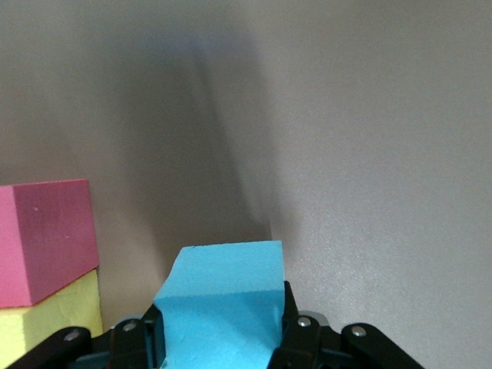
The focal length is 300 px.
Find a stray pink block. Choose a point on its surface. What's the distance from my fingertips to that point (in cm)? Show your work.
Where the fingertips would meet: at (228, 294), depth: about 16.4 cm
Stray pink block: at (48, 247), depth: about 15.5 cm
Ahead = object depth - fingertip depth = 15.5 - 16.4 = -0.9 cm
Right of the fingertips: about -9.4 cm
Down from the fingertips: about -2.7 cm
Distance = sqrt(ahead^2 + right^2 + down^2) = sqrt((-0.9)^2 + (-9.4)^2 + (-2.7)^2) = 9.8 cm
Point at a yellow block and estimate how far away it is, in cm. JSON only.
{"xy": [74, 305], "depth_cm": 17.4}
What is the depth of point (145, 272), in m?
0.200
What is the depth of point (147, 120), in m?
0.193
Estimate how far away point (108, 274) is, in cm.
20.2
